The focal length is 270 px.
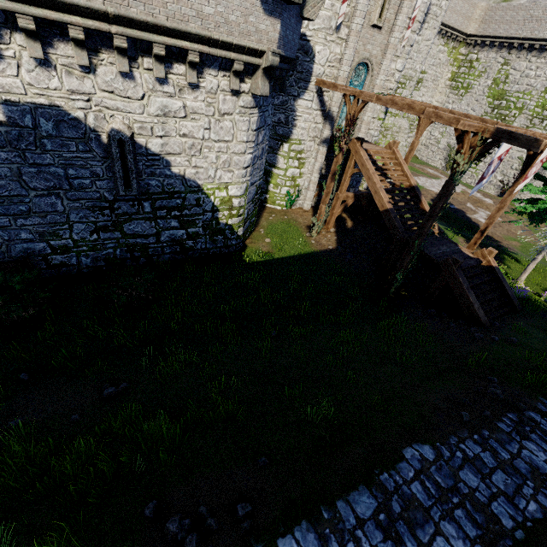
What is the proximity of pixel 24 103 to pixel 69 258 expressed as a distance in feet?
17.4

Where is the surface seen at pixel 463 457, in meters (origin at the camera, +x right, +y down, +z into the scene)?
(3.73, 3.62, 5.37)

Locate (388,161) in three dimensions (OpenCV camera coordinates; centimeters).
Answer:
(669, -649, 1592)

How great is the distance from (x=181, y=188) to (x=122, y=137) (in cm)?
265

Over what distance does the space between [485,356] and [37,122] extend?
15.7 m

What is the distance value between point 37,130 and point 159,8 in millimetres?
4914

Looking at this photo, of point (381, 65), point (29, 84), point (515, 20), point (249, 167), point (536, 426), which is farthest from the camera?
point (515, 20)

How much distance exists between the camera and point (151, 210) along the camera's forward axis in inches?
437

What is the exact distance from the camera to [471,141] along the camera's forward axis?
9.23m

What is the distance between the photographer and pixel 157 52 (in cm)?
797

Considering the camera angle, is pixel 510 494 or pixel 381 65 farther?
pixel 381 65

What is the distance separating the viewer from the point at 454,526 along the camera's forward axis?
4.52 meters

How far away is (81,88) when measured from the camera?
26.1 ft

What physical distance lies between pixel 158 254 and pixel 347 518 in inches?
448

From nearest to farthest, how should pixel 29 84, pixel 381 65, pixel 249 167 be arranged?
pixel 29 84 → pixel 249 167 → pixel 381 65

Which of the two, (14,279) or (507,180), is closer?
(14,279)

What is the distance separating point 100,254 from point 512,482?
13.9m

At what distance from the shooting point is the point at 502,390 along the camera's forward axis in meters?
7.24

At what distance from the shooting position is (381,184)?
14.8 meters

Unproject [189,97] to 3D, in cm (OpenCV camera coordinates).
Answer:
(-287, -600, 934)

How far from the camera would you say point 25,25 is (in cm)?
656

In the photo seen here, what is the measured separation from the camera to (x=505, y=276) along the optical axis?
15.5 m

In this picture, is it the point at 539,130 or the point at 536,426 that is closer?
the point at 536,426
